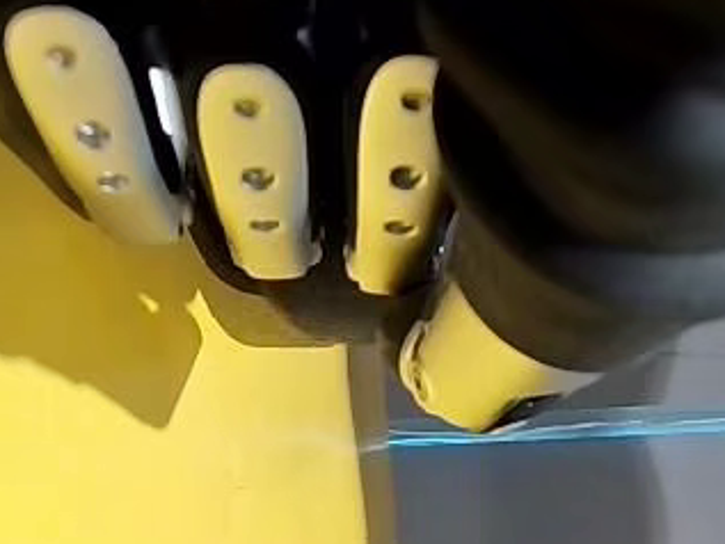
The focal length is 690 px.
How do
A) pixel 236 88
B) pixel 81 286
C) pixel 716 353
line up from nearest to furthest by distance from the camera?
1. pixel 236 88
2. pixel 81 286
3. pixel 716 353

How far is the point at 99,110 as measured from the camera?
0.256 ft

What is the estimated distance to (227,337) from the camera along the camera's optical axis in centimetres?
15.7

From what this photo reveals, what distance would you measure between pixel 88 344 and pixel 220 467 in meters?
0.04

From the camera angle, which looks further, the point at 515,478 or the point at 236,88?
the point at 515,478

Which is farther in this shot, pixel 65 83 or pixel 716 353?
pixel 716 353

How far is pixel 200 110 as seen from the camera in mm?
80

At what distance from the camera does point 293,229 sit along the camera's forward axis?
10.1cm

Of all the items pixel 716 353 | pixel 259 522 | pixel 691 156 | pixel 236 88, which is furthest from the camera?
pixel 716 353

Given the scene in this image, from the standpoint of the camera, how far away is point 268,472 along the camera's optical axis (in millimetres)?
148

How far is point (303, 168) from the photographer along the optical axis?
9.0 cm

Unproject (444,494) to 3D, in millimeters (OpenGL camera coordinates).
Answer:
(92, -250, -744)

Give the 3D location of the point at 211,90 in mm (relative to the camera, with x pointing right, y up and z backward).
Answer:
(-16, 19, -77)

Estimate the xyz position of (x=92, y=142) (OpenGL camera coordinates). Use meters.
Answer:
(-0.030, 0.014, -0.079)

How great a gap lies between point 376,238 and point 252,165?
2.1cm

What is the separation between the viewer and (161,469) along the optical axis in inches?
4.48

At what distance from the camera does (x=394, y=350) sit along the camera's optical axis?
0.382 ft

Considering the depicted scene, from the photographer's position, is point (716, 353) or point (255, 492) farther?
point (716, 353)

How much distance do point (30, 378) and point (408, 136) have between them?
2.35 inches

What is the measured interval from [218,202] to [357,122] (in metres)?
0.03

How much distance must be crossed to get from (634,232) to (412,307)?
0.06m

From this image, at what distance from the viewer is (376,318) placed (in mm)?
123

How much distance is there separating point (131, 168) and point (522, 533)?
2.453 ft
